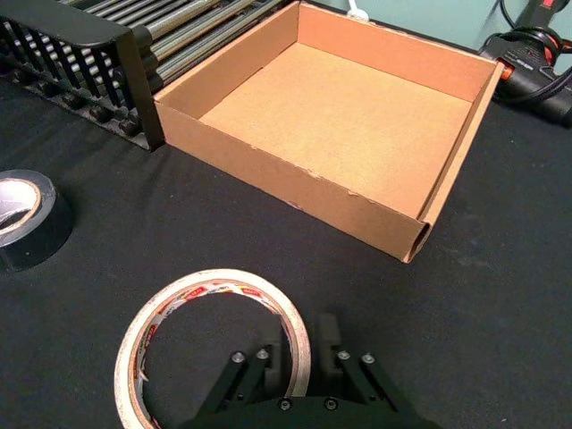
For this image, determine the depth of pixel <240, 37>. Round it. 0.30 meters
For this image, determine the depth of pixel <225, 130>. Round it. 0.28 meters
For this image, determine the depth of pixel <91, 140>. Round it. 0.27 meters
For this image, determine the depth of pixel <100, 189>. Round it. 0.24 meters
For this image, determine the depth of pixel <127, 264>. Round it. 0.21 meters
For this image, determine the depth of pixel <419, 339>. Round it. 0.19 meters
